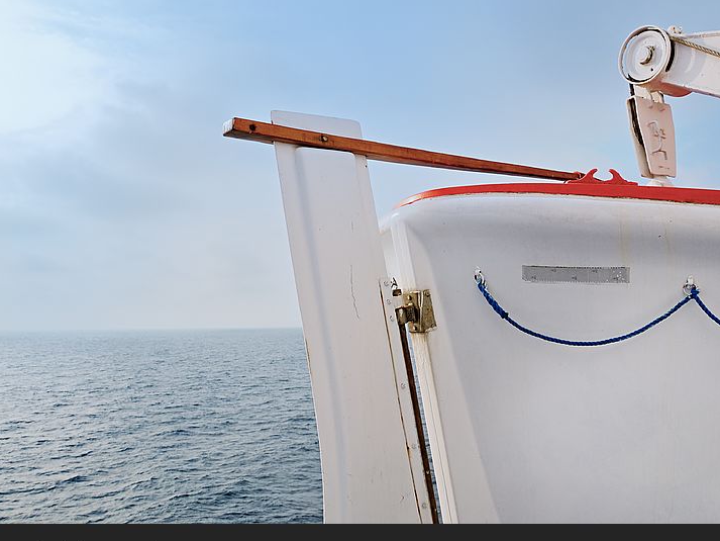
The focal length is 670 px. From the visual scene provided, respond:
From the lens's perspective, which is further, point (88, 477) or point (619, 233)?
point (88, 477)

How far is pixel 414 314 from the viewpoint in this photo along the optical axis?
2.55 meters

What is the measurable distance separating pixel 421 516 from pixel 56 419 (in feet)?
108

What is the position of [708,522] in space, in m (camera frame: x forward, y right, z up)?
(2.67, 1.39, -1.00)

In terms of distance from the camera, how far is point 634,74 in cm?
343

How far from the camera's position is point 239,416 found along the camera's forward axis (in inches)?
1004

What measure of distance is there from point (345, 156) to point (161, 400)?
31.9m

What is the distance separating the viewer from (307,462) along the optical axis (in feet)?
57.8

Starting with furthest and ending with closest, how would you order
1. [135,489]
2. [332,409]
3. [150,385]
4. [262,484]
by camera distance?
[150,385] > [135,489] > [262,484] > [332,409]

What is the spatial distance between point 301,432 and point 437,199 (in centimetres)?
1947

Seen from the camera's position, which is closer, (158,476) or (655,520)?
(655,520)

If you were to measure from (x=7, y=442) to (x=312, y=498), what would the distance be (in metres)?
18.4

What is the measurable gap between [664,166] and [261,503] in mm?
13122

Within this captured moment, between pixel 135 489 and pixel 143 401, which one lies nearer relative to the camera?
pixel 135 489

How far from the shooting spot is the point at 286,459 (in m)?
18.2

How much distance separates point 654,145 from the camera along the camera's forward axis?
3.46 m

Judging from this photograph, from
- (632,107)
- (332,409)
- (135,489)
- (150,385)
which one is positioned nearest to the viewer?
(332,409)

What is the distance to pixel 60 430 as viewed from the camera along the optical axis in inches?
1145

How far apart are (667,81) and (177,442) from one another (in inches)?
899

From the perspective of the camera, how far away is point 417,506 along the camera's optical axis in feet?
8.09

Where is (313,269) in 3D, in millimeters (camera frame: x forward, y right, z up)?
(2440, -167, 4)
